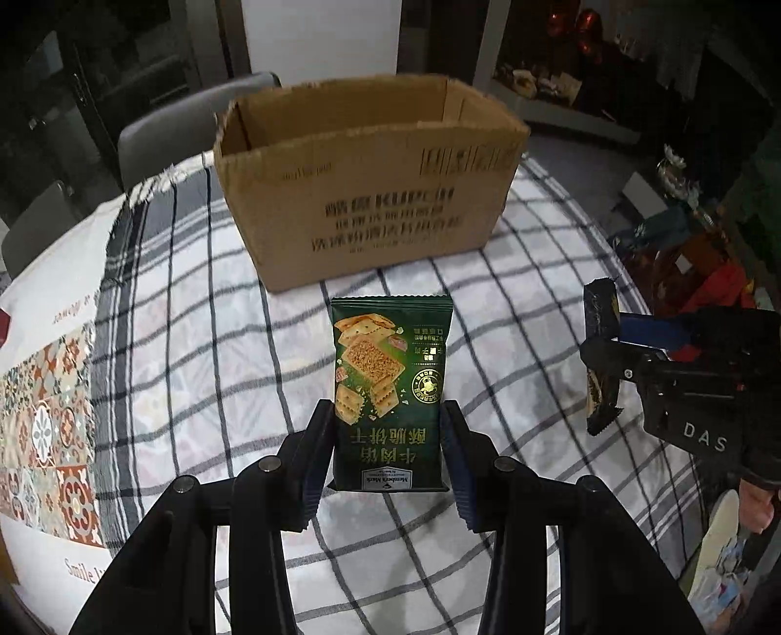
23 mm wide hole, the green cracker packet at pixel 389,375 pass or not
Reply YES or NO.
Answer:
NO.
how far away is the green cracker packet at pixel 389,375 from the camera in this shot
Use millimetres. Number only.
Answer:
117
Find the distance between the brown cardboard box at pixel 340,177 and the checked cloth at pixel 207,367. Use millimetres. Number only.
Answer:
202
